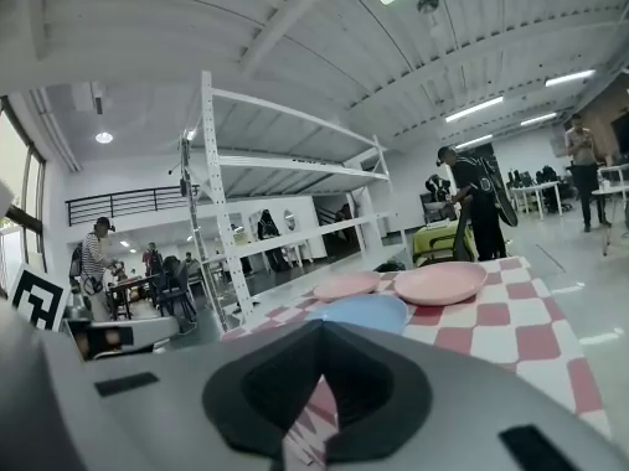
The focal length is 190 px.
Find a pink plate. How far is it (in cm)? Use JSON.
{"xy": [349, 284], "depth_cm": 72.5}
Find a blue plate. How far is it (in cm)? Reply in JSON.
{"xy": [383, 312], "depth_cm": 41.8}
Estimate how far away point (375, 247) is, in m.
2.478
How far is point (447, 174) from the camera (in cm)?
465.9
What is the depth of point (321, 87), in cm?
215.8
